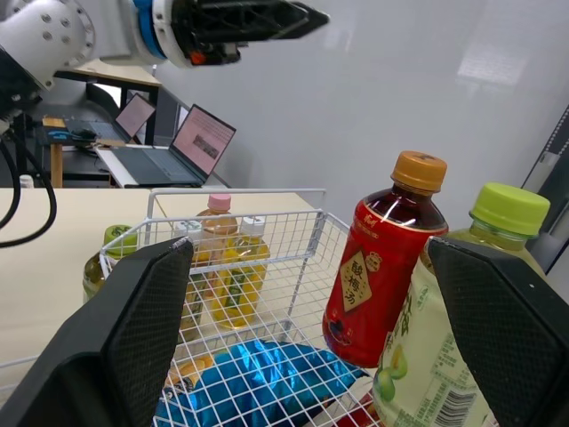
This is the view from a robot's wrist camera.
**Question:** which is nearer, pixel [533, 398] or pixel [438, 227]
**Answer:** Pixel [533, 398]

**Question:** checking depth order, pixel [548, 365] or pixel [203, 175] nearer the camera?
**Answer:** Pixel [548, 365]

**Question:** Of pixel [439, 173] and pixel [257, 271], which lies nearer to the camera?
**Answer:** Pixel [439, 173]

**Question:** How far does pixel [159, 37] lie from the point of view of this shot?
**Answer:** 28.1 centimetres

**Question:** How far is pixel [439, 173] located from pixel [257, 271]?
**Answer:** 27.8 centimetres

